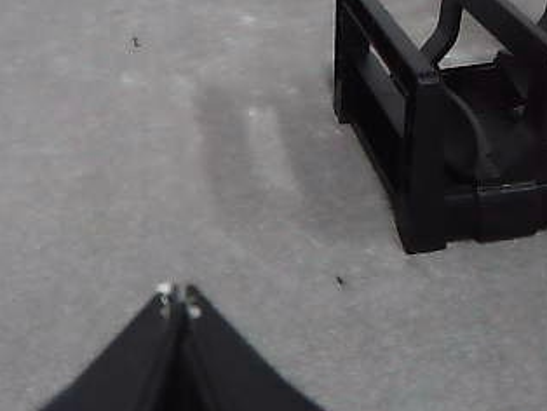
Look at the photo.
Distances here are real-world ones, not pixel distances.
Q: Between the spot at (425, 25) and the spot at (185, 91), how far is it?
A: 16.6 cm.
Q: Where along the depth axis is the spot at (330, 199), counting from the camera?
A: 36.4 cm.
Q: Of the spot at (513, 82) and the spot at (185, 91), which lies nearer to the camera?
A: The spot at (513, 82).
